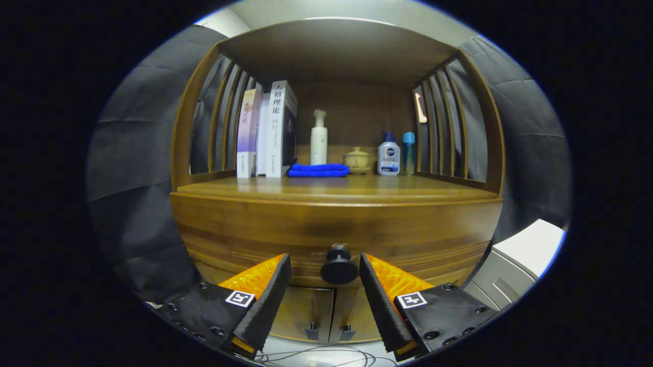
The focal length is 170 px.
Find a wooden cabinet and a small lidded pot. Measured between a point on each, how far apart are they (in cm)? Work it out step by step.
Wooden cabinet: pixel (336, 224), depth ≈ 17.0 cm
Small lidded pot: pixel (357, 159), depth ≈ 41.1 cm
Gap across the image ≈ 14.3 cm
Depth gap = 41.1 − 17.0 = 24.1 cm
Distance = √(gap across the image² + depth gap²) = √(14.3² + 24.1²) = 28.0 cm
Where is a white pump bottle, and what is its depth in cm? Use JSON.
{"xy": [319, 138], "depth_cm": 39.9}
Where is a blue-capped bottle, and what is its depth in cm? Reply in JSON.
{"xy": [408, 152], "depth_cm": 41.6}
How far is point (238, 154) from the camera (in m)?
0.308
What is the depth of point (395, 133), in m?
0.489
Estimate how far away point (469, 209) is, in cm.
16.5
